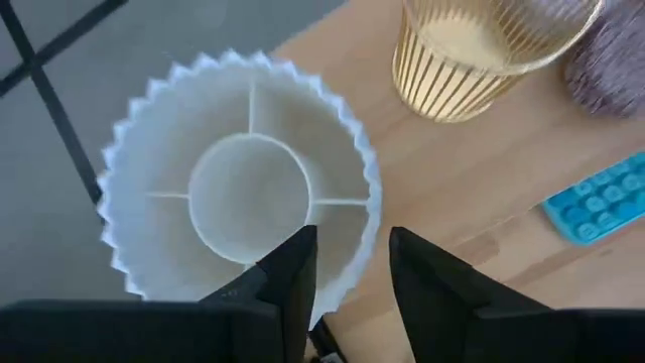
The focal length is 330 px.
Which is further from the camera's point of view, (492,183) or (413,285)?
(492,183)

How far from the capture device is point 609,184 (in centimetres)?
32.8

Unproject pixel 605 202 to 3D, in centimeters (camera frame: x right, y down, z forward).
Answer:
(28.5, 1.8, 32.8)

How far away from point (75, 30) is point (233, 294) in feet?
5.407

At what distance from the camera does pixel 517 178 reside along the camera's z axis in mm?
237

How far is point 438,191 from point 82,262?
1422mm

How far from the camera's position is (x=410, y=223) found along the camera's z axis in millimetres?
248

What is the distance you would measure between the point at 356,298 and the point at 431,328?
34.6 centimetres

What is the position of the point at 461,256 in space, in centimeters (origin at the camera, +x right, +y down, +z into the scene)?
(15.8, 8.4, 37.9)

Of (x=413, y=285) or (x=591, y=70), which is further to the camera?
(x=591, y=70)

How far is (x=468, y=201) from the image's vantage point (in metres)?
0.242

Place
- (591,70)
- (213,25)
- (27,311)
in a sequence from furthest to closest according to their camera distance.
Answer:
(213,25) > (591,70) > (27,311)

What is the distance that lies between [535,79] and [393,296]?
0.897ft

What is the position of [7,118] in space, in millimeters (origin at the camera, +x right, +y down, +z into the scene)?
(-1259, -262, 1280)

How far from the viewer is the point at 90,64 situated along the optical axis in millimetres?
1242

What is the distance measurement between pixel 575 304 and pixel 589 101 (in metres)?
0.259

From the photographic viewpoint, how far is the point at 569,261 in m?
0.358

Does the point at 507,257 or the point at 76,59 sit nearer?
the point at 507,257

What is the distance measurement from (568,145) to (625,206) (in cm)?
16.8

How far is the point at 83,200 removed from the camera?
1.219 metres

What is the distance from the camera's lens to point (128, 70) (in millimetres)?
1214

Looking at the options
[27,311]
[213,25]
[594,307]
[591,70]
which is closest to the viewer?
[27,311]

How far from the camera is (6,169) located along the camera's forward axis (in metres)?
1.277
